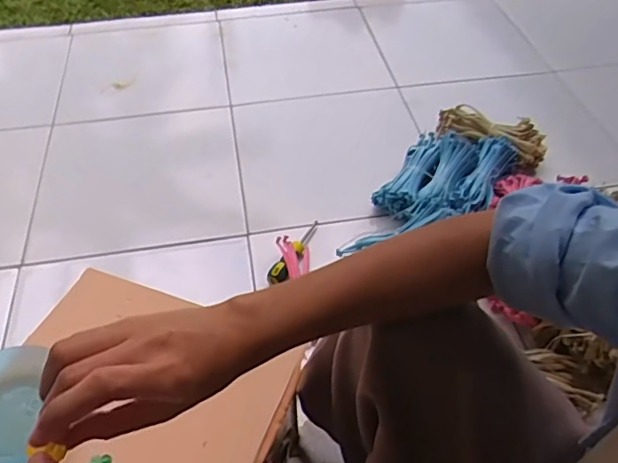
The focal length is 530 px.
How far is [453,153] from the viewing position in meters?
0.97

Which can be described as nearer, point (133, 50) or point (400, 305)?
point (400, 305)

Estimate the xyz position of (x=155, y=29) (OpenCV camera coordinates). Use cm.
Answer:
(-39.1, -51.5, 135.7)

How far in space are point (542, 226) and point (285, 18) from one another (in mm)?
1245

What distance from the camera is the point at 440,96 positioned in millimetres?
1224

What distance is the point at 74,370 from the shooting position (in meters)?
0.27

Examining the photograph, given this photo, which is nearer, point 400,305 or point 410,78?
point 400,305

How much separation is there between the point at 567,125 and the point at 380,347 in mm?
1192

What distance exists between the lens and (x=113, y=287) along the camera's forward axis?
588 millimetres

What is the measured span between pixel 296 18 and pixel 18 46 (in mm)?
711

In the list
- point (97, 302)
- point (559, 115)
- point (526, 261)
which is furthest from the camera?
point (559, 115)

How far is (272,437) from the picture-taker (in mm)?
489

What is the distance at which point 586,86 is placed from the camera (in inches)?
49.58

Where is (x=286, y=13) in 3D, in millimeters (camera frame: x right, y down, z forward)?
(-59, -576, 1410)

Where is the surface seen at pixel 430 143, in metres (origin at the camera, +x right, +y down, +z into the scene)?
(0.228, -0.164, 1.003)

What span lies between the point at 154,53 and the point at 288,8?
0.37 metres

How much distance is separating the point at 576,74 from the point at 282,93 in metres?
0.76

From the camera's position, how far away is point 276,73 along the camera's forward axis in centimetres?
149.6

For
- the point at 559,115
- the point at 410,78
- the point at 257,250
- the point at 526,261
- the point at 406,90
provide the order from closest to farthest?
the point at 526,261
the point at 257,250
the point at 406,90
the point at 559,115
the point at 410,78

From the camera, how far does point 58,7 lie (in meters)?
1.88

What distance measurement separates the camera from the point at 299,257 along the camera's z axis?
35.25 inches

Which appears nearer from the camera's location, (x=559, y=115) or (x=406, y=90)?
(x=406, y=90)

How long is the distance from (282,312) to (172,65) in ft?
3.89
